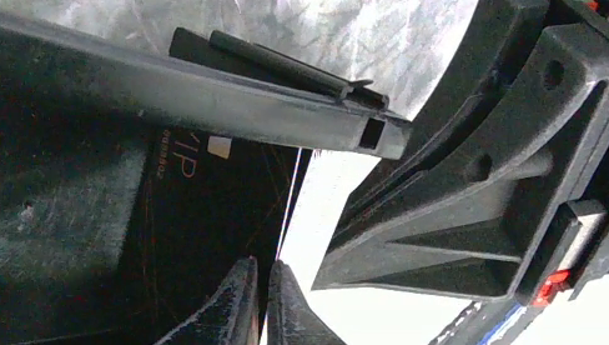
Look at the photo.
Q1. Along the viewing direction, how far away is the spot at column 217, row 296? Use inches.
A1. 4.4

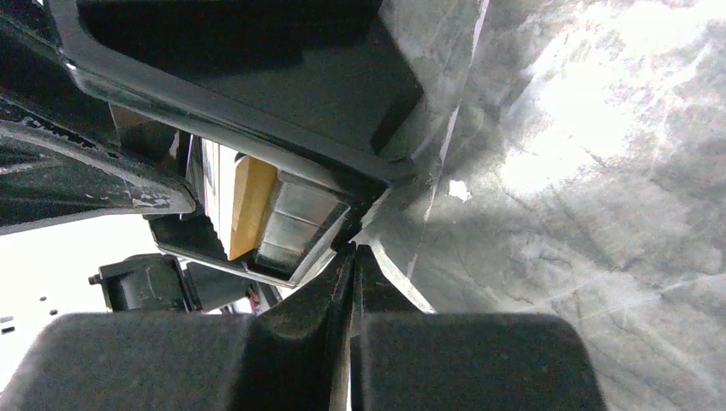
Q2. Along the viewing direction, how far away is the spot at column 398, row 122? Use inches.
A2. 4.2

